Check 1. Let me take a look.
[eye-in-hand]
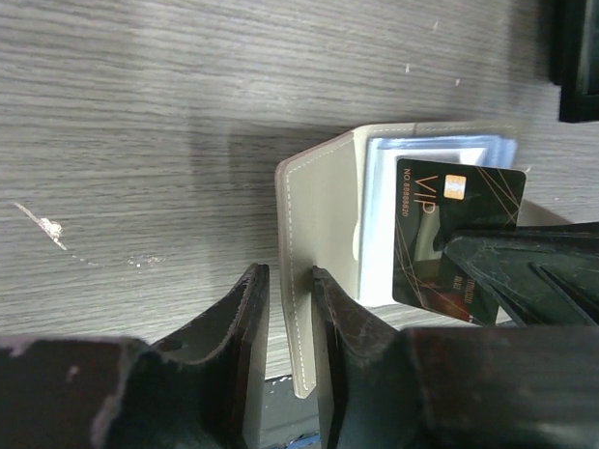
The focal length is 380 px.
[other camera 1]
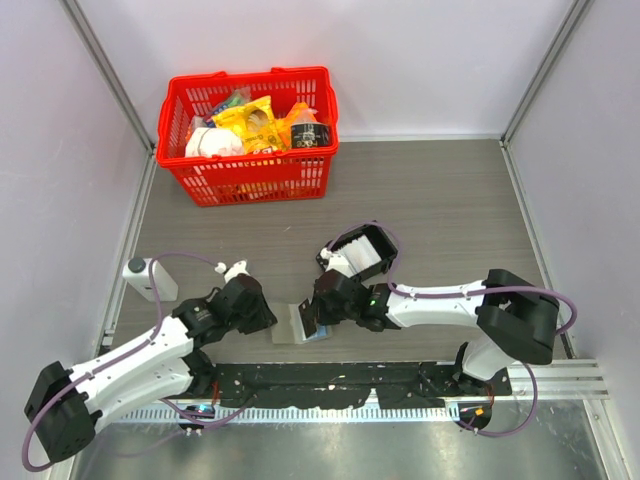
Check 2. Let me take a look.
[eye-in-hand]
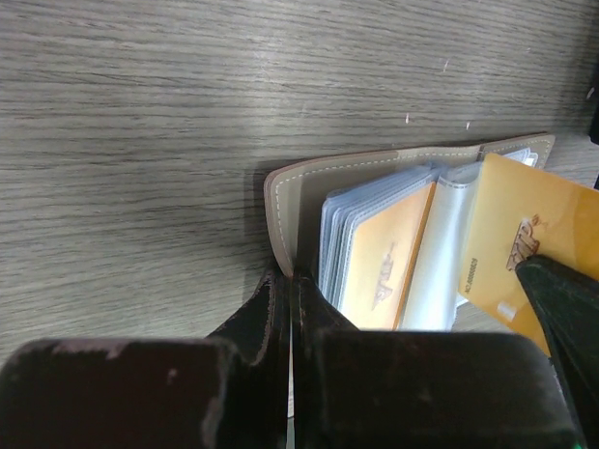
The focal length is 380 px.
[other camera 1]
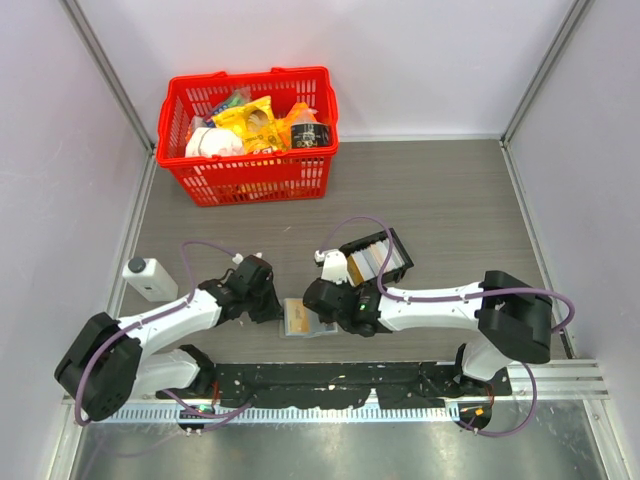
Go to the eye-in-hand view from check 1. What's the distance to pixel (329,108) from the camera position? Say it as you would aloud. seventeen centimetres
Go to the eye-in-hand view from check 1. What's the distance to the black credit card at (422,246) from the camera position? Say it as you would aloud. nineteen centimetres
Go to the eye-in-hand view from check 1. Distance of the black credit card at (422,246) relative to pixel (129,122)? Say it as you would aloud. fourteen centimetres
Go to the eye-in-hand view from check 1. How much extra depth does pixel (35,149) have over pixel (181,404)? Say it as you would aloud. eight centimetres
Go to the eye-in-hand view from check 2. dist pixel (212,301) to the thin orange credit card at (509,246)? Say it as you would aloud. thirteen centimetres
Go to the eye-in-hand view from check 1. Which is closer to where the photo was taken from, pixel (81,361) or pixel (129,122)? pixel (81,361)
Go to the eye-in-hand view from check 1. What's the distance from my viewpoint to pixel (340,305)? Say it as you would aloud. ten centimetres
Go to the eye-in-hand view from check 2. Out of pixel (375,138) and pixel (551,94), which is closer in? pixel (375,138)
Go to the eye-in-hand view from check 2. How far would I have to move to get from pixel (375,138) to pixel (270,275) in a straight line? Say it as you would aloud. six centimetres
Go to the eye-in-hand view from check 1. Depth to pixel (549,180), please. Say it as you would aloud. twenty-six centimetres
